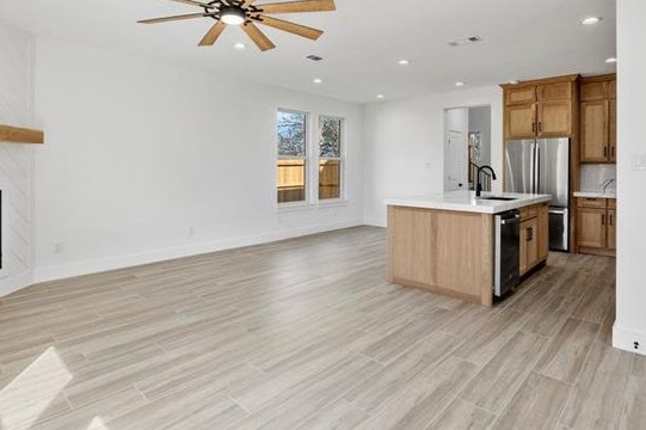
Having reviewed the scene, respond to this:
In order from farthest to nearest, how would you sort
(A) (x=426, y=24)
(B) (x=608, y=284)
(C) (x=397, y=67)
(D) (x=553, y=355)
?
1. (C) (x=397, y=67)
2. (B) (x=608, y=284)
3. (A) (x=426, y=24)
4. (D) (x=553, y=355)

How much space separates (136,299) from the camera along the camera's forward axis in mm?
4038

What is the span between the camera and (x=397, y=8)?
3.44 m

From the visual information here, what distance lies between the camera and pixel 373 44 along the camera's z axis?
14.7 ft

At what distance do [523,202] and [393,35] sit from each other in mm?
2325

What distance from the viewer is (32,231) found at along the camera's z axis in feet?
14.4

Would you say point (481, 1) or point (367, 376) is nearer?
point (367, 376)

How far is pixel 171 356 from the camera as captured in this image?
2906 millimetres

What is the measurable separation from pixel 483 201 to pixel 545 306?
1.12 meters

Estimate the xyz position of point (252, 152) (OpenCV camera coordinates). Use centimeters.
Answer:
(-121, -111, 664)

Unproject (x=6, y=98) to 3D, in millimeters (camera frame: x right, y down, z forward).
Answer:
(-3278, -1221, 3884)

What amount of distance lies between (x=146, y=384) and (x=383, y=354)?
1.57 metres

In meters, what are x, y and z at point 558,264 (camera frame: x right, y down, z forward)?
(3.18, 0.62, 5.62)

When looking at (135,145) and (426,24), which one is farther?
(135,145)

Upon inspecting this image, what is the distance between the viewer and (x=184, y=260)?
18.4ft

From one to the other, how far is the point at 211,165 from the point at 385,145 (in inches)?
159

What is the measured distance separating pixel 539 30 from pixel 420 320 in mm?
3177

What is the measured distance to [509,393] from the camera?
251cm

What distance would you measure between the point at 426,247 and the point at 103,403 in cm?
315

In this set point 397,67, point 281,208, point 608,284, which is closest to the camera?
point 608,284

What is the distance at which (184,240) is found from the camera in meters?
5.84

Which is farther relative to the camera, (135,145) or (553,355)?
(135,145)

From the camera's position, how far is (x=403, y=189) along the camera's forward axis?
8390mm
